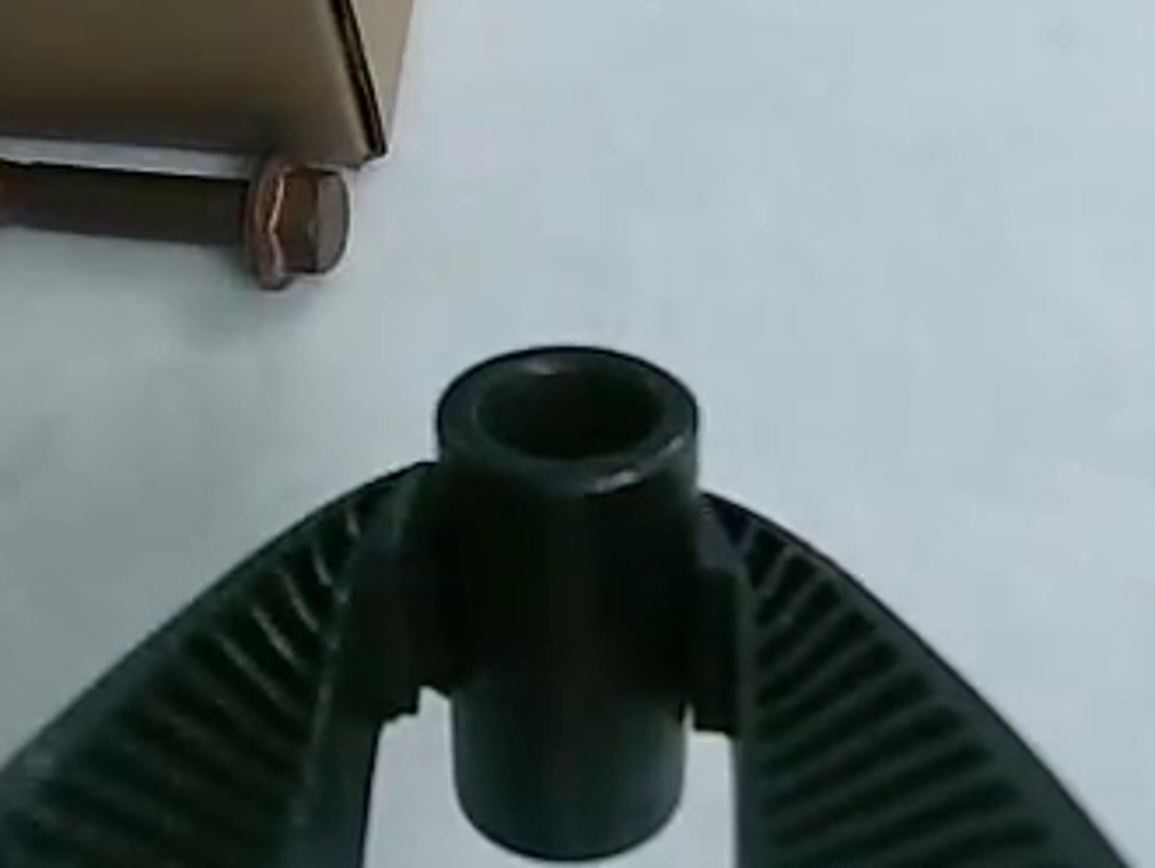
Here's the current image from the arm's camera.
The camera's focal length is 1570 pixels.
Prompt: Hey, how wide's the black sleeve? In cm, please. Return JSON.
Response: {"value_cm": 2.4}

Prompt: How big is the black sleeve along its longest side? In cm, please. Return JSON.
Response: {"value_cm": 4.3}

